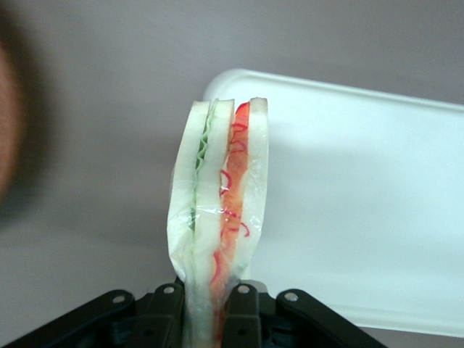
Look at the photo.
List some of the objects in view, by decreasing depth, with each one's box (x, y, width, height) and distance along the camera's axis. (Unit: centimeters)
1. white plastic tray: [204, 70, 260, 267], 30.6 cm
2. brown round object: [0, 42, 22, 157], 24.2 cm

